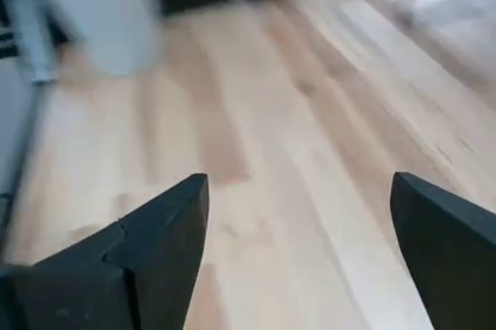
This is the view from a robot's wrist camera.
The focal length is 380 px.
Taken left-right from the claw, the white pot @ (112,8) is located 0.201 m to the left.
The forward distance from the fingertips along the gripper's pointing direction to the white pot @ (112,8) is 0.401 m.
